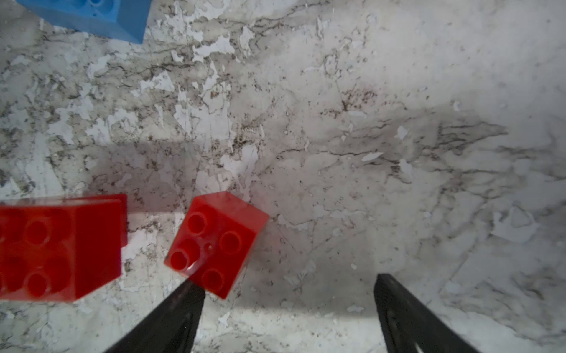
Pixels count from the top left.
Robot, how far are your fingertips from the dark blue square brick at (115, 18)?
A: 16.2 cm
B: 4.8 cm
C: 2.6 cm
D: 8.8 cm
A
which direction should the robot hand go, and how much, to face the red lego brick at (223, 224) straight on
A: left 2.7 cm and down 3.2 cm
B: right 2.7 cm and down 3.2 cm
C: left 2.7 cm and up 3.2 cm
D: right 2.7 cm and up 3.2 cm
C
